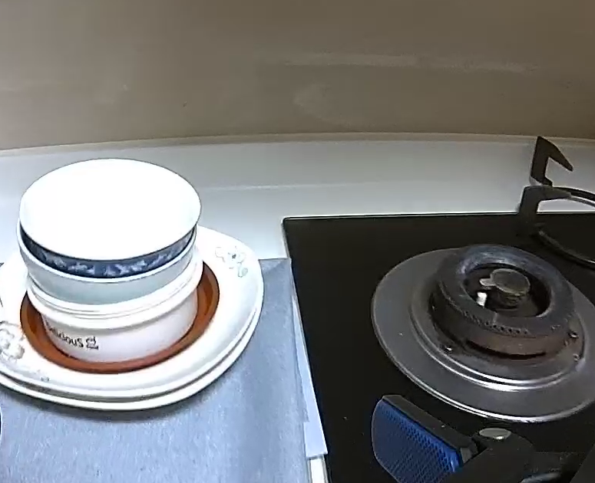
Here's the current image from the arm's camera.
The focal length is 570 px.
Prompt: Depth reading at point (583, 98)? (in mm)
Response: ~626 millimeters

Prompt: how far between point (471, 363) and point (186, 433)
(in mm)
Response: ~196 millimeters

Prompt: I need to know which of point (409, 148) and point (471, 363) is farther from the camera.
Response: point (409, 148)

